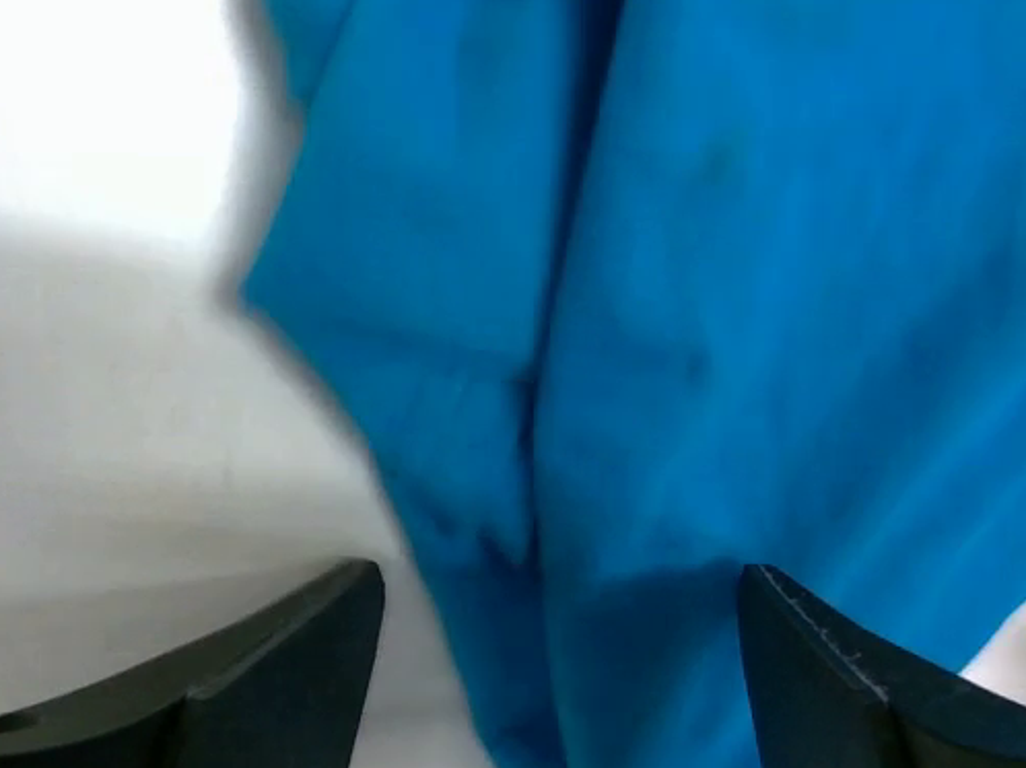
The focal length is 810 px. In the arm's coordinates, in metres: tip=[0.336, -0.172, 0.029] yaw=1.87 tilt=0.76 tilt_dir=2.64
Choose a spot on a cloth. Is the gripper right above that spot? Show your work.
Cloth: at (561, 690)
Spot straight below the gripper: (554, 580)
Error right in the picture ≈ -0.002 m
Error up in the picture ≈ -0.020 m
Picture right, in the arm's axes = (cos(yaw), sin(yaw)) = (cos(1.87), sin(1.87)) = (-0.295, 0.956)
Picture up, in the arm's axes = (-sin(yaw), cos(yaw)) = (-0.956, -0.295)
Move = error right * picture right + error up * picture up = -0.002 * (-0.295, 0.956) + (-0.020) * (-0.956, -0.295) = (0.020, 0.004) m
Goal = tip + move = (0.336, -0.172) + (0.020, 0.004) = (0.356, -0.168) m
Distance to move = sqrt(0.020^2 + 0.004^2) = 0.02040 m
Lined up (within 0.02 m)? 0.02040 >= 0.02, so no
